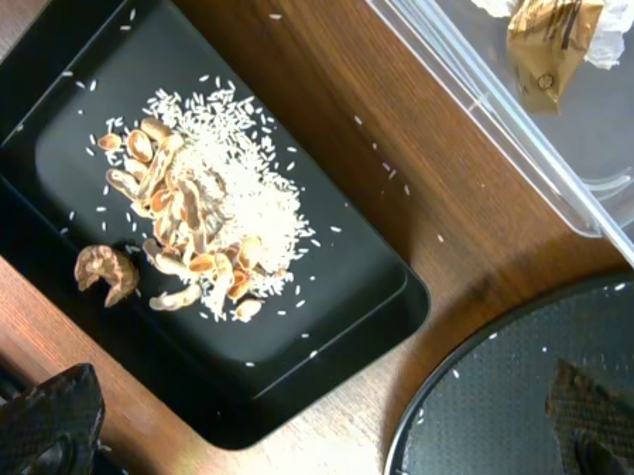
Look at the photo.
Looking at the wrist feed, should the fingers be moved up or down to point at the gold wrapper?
Direction: up.
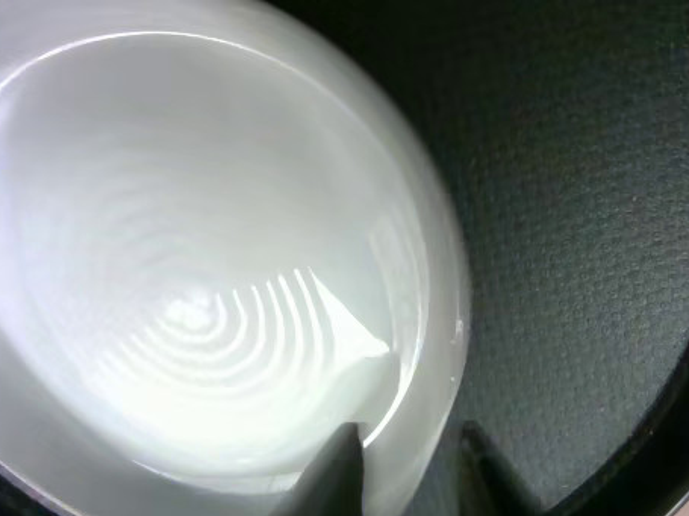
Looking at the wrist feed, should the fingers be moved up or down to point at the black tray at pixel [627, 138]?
Direction: up.
